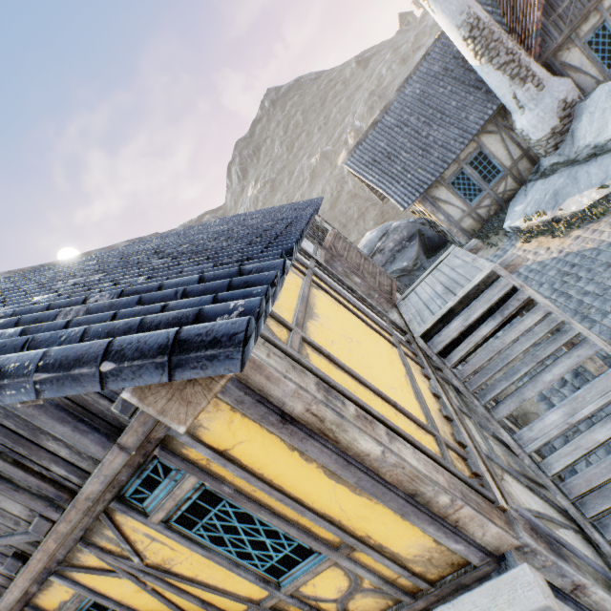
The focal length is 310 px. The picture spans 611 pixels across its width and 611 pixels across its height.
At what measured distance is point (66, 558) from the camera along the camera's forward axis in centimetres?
297

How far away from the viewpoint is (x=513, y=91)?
9.62m

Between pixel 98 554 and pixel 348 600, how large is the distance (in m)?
2.38

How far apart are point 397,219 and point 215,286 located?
40.1 m

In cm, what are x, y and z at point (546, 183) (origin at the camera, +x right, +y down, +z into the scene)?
(787, -397, 997)

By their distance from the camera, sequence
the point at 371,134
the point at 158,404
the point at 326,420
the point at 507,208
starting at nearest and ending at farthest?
the point at 158,404
the point at 326,420
the point at 507,208
the point at 371,134

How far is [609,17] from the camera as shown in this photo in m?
9.16

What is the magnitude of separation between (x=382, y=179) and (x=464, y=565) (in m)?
12.4

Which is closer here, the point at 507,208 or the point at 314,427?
the point at 314,427

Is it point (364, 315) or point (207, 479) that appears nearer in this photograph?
point (207, 479)

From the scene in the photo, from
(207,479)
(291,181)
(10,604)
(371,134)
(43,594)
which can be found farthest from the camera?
(291,181)

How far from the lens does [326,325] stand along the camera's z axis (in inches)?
134

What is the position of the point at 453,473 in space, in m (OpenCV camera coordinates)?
(1.28, 1.45, 2.64)

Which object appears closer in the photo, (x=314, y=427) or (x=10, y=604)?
(x=314, y=427)

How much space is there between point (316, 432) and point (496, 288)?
4.16m

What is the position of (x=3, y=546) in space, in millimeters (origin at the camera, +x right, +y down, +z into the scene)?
(-2498, 1993, 2525)

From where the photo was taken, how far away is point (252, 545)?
2.70 m

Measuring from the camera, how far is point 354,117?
62.9 m

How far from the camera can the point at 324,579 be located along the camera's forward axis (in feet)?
9.21

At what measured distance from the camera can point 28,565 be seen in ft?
8.24

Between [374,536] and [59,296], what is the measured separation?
309 cm

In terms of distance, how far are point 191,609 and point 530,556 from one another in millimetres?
3288

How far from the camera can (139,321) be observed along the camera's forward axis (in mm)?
1169
